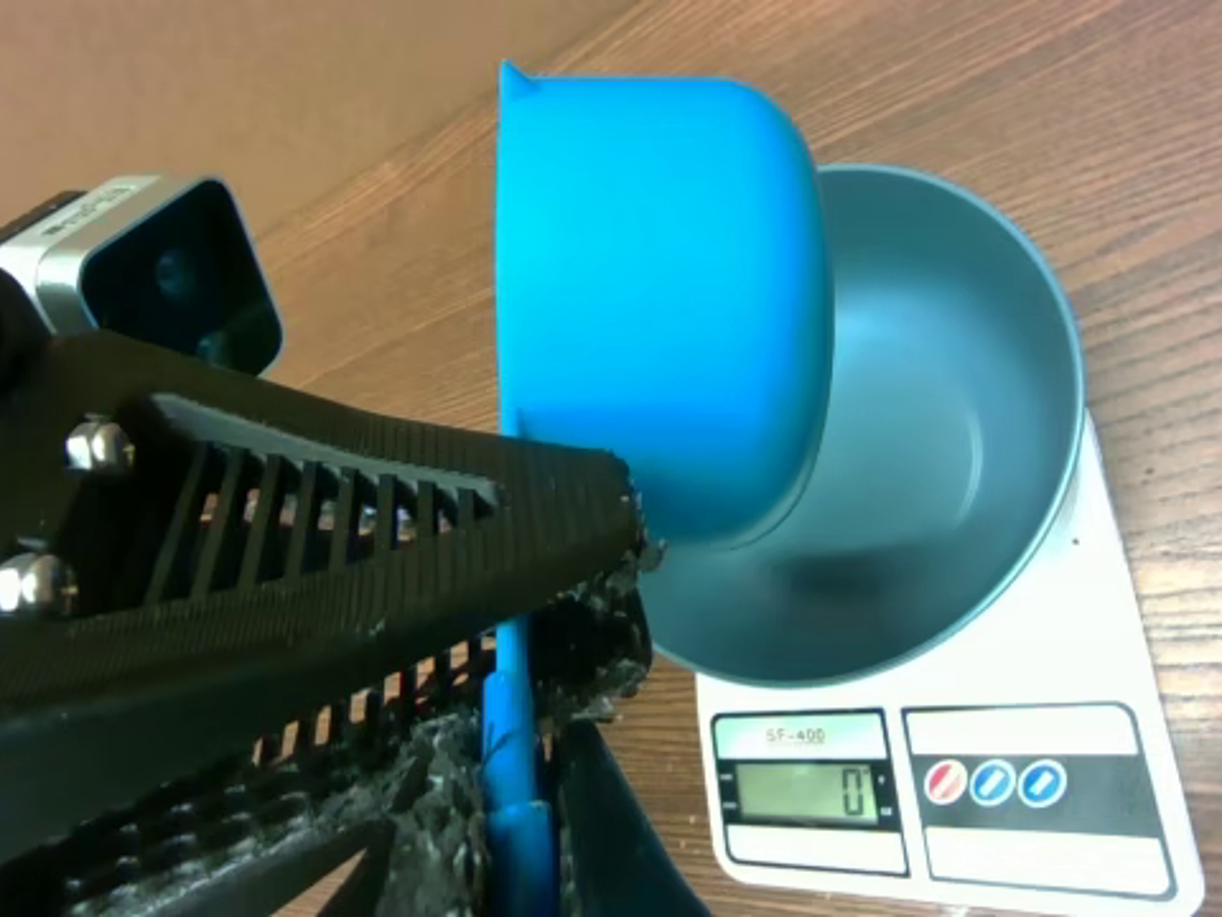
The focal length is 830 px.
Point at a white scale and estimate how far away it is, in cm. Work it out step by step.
Pixel: (950, 780)
Edge pixels: (706, 774), (1149, 666)
Size in the image = sqrt((1149 - 706)^2 + (774 - 666)^2) = 456 px
True size: about 15.4 cm
Distance from the camera = focal length * true size / size in the image = 830 * 15.4 / 456 = 28.0 cm
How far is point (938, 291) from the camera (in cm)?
28.2
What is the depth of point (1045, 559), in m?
0.272
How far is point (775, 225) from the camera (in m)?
0.108
